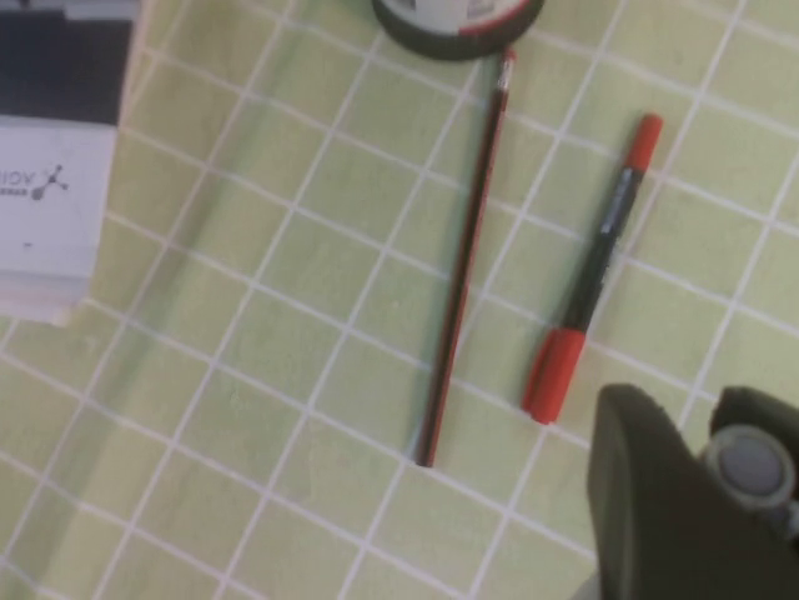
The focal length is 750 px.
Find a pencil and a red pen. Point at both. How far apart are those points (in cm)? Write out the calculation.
Pencil: pixel (465, 263), depth ~ 33.3 cm
Red pen: pixel (593, 268), depth ~ 32.3 cm
Gap in the image plane ~ 5.4 cm
Depth gap = 33.3 - 32.3 = 1.0 cm
Straight-line distance = sqrt(gap in the image plane**2 + depth gap**2) = sqrt(5.4**2 + 1.0**2) = 5.5 cm
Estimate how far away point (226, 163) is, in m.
0.356
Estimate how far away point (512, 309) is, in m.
0.330
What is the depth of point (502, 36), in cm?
33.6
